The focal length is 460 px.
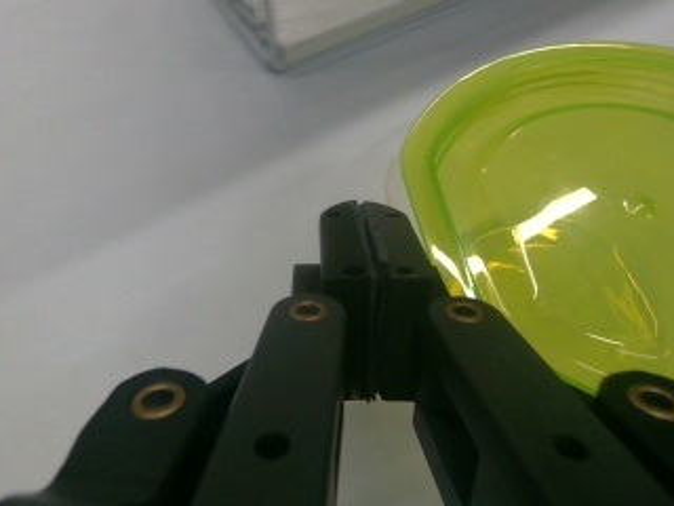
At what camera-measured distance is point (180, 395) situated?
6.2 centimetres

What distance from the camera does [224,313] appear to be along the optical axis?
0.153m

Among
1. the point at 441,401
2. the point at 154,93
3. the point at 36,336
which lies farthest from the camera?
the point at 154,93

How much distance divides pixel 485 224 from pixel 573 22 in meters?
0.139

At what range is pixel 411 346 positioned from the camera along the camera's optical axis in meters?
0.086

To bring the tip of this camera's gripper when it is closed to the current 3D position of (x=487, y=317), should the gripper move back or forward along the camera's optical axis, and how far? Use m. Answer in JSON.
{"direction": "back", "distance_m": 0.034}

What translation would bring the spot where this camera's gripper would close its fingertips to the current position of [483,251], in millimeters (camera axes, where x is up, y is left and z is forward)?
(2, -41, 41)

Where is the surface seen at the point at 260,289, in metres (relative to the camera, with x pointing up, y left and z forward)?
(-0.013, 0.027, 0.158)

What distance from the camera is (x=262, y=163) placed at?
0.185 meters

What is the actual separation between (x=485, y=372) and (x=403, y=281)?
0.026m

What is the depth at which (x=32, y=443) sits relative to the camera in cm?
13.4

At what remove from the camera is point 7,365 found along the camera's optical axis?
145 mm

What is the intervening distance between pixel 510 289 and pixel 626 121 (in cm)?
9.2

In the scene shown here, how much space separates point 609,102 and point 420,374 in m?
0.158

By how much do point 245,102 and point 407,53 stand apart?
8.0cm

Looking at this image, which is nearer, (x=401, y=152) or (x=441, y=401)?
(x=441, y=401)

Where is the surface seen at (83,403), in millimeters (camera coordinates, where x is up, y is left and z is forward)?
(-47, 79, 139)

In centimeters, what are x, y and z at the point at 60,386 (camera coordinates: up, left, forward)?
(-4.2, 8.8, 14.2)

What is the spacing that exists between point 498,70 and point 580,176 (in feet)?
0.172

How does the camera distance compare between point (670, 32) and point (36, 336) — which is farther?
point (670, 32)

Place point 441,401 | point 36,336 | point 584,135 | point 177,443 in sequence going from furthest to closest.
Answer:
point 584,135
point 36,336
point 441,401
point 177,443

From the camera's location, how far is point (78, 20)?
9.05 inches

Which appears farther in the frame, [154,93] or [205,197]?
[154,93]

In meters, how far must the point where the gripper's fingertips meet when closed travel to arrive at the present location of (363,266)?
0.022

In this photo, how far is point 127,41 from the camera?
0.728 ft

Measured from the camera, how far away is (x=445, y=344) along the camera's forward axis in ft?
0.232

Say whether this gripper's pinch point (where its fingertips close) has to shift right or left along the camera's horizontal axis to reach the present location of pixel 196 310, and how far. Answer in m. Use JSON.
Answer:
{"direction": "left", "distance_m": 0.055}
